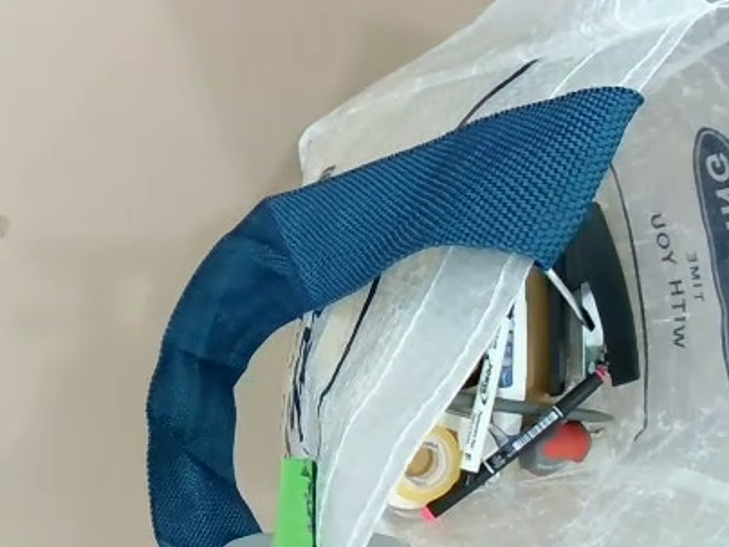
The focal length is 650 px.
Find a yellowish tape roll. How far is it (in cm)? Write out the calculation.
Location: (433, 470)
Endpoints: (411, 508), (456, 434)
Apparent span = sqrt((456 - 411)^2 + (508 - 434)^2) = 87 px
Physical span ≈ 3.2 cm
Distance = focal length * physical span / apparent span = 650 * 3.2 / 87 = 23.9 cm
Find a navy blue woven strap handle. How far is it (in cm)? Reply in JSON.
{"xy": [506, 183], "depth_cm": 10.5}
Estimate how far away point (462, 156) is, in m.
0.113
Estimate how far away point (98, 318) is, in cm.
37.0
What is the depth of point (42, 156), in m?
0.360
